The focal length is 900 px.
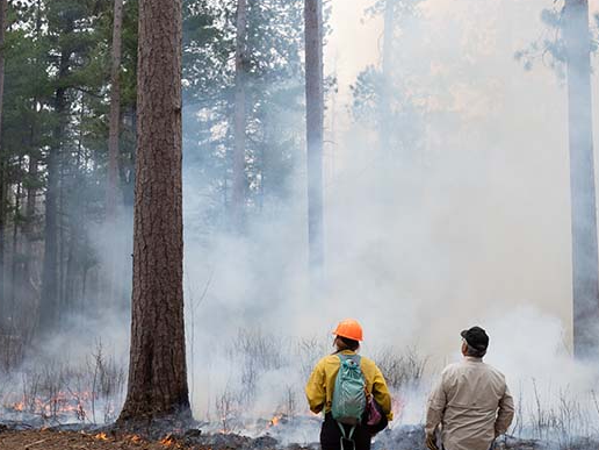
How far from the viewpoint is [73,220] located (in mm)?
40296

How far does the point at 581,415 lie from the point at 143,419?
17.4 ft

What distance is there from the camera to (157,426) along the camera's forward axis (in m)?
10.5

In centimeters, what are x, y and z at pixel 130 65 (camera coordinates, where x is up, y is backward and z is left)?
(465, -2674, 489)

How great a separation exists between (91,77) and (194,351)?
14505 mm

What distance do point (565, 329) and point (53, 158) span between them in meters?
25.4

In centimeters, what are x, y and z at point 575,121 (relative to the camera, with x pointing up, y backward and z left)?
(156, -1322, -417)

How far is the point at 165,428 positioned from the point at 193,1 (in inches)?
828

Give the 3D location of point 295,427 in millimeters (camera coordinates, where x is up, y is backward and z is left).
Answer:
(-2436, -11016, 36)

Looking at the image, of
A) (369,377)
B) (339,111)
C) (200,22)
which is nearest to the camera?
(369,377)

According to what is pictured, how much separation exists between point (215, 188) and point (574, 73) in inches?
1126

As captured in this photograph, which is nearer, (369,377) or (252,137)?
(369,377)

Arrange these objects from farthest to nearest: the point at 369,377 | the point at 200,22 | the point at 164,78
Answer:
the point at 200,22 > the point at 164,78 > the point at 369,377

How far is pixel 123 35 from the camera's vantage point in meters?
26.8

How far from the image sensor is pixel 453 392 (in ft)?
22.2

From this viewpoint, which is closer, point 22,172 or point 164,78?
point 164,78

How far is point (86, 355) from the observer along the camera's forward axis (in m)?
20.3

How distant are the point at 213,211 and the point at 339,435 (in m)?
32.9

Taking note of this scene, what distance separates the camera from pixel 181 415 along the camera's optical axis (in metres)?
10.6

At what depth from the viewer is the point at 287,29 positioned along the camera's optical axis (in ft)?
114

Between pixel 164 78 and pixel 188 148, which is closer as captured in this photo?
pixel 164 78

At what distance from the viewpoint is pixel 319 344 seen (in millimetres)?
16599

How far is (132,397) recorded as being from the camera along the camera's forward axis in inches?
422
